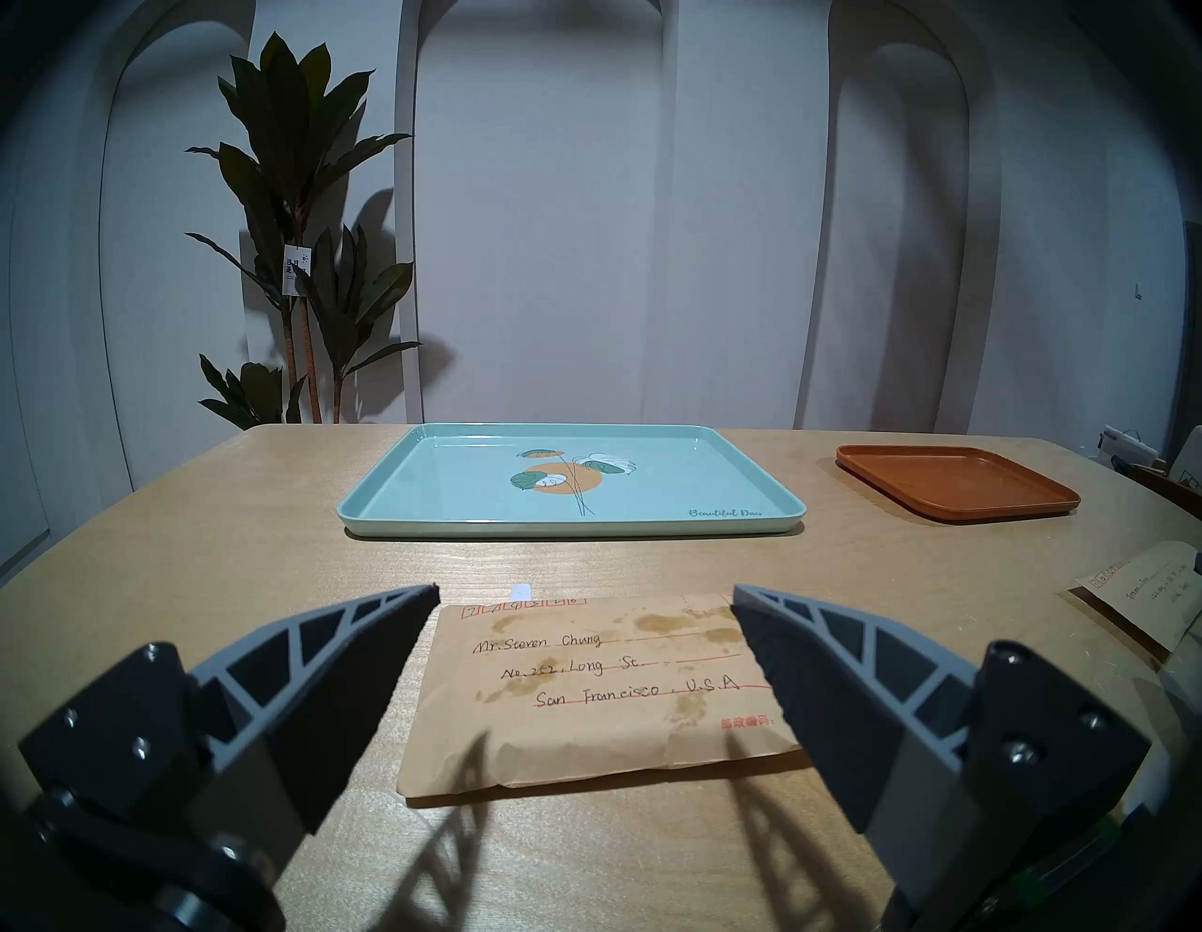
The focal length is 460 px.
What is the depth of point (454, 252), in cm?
144.6
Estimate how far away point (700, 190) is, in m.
1.305
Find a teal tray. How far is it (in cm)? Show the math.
Position in the image: (452, 480)
Edge pixels: (361, 480), (775, 480)
Size in the image = 775 - 361 = 414 px
Real size ≈ 34.5 cm
Distance = focal length * real size / size in the image = 460 * 34.5 / 414 = 38.3 cm
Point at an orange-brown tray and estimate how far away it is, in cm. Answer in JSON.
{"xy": [945, 483], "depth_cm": 43.0}
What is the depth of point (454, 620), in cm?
21.0
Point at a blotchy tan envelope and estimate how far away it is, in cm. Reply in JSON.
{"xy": [578, 687], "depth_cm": 16.6}
